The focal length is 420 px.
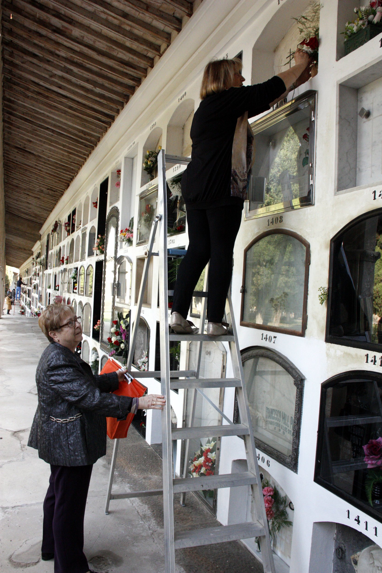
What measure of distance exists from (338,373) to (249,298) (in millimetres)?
792

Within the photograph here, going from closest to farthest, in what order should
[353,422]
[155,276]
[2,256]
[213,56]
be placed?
[353,422] → [213,56] → [155,276] → [2,256]

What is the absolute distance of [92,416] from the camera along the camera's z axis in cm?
181

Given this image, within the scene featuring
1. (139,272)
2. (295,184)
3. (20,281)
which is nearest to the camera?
(295,184)

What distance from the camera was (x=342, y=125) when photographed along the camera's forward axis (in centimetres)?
177

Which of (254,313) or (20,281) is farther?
(20,281)

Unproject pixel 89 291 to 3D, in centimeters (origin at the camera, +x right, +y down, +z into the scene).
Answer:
(-164, 8, 677)

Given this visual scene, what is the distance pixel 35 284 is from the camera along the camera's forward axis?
1791cm

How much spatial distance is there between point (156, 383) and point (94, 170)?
419 centimetres

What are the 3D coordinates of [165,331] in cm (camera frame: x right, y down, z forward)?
(-10, 18, 167)

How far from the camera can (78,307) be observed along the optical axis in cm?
755

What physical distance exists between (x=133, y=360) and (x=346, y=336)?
336cm

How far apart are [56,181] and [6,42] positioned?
5036 millimetres

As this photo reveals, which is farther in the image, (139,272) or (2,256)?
(2,256)

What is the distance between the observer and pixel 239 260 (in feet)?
8.17

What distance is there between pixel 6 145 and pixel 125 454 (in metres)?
6.16

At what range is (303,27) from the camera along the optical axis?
2125 mm

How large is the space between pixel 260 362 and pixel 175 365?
4.65 ft

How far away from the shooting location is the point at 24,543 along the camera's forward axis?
6.92 feet

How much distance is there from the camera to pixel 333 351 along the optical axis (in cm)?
172

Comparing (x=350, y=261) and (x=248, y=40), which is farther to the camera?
(x=248, y=40)

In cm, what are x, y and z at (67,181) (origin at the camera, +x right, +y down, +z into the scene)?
(-258, -219, 873)

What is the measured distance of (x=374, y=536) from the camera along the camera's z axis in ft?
4.71
